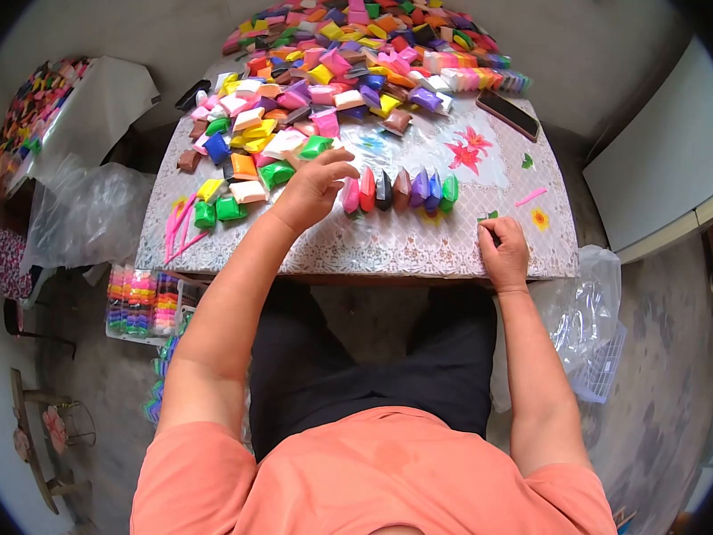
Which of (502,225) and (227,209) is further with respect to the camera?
(227,209)

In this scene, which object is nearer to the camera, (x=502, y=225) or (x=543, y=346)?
(x=543, y=346)

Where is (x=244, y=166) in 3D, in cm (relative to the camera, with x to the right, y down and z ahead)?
(-20.3, -18.5, 44.7)

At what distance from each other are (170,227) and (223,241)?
0.143m

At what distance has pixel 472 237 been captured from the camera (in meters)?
0.441

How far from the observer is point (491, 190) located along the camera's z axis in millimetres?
467

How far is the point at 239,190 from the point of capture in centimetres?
42.7

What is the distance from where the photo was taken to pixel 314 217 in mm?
347

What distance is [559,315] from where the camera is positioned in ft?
2.045

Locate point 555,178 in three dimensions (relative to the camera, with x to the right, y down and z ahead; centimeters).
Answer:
(46.2, -20.9, 48.9)

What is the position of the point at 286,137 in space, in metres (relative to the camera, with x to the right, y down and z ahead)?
(-0.126, -0.236, 0.447)

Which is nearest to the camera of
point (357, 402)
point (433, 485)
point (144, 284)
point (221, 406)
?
point (433, 485)

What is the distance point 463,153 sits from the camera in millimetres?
486

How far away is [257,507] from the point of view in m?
0.137

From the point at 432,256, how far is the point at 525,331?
19.0cm

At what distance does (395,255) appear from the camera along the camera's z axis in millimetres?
434

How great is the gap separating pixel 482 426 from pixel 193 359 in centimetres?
47.7

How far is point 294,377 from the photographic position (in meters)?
0.453

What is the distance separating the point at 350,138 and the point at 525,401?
0.531 metres

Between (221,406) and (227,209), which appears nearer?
(221,406)

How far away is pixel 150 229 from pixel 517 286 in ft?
2.306

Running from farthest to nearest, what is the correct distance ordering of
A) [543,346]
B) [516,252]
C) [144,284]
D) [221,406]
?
[144,284] → [516,252] → [543,346] → [221,406]

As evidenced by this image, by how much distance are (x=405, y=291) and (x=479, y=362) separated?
57.0 centimetres
